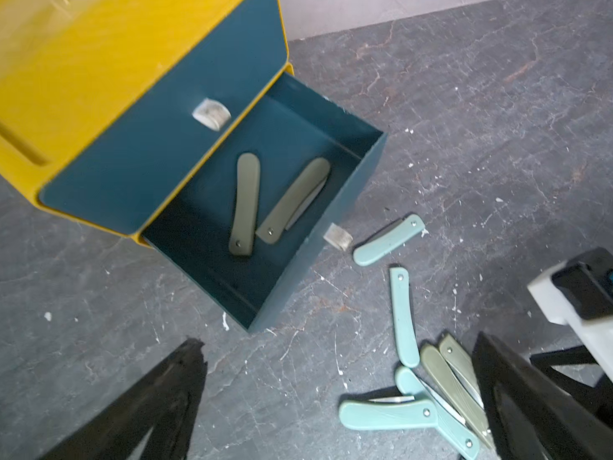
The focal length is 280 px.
Lining my fingers up with the drawer seen at (x=119, y=180) takes a sideways move of thirteen centimetres left.
Counting only the direction the gripper points, the drawer seen at (x=119, y=180) is ahead of the jaw tips by nine centimetres.
The up/down offset of the drawer seen at (x=119, y=180) from the tool axis, in the gripper frame, is two centimetres up.
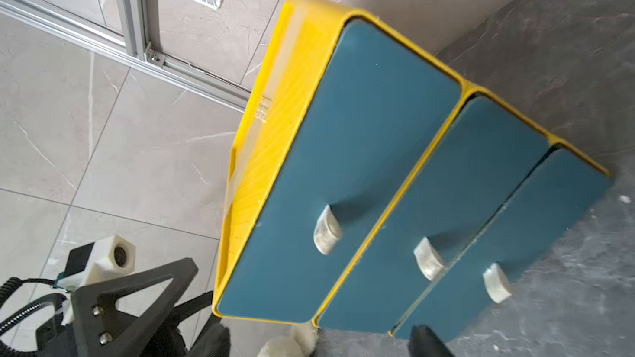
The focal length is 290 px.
Lining my fingers up with the top drawer seen at (x=383, y=102) takes a sideways move of three centimetres right.
Counting only the direction the gripper points, the top drawer seen at (x=383, y=102) is ahead of the jaw tips by seven centimetres.
The up/down offset of the top drawer seen at (x=383, y=102) from the tool axis, in the gripper frame, is five centimetres up.
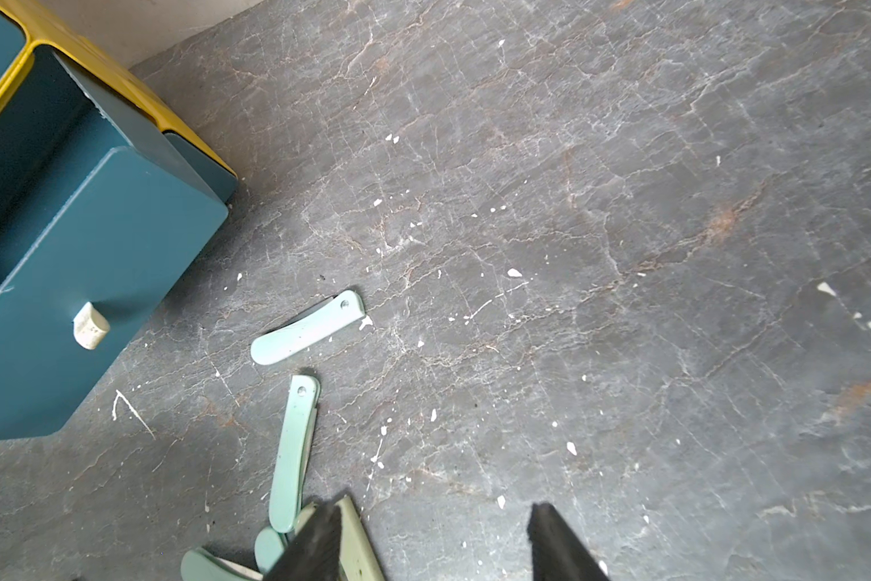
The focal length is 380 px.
Lining my fingers up with the pale tab handle seen at (x=90, y=324) takes a sideways move of nineteen centimetres left.
Counting only the direction the gripper points, the pale tab handle seen at (x=90, y=324) is ahead of the jaw tips by eleven centimetres.
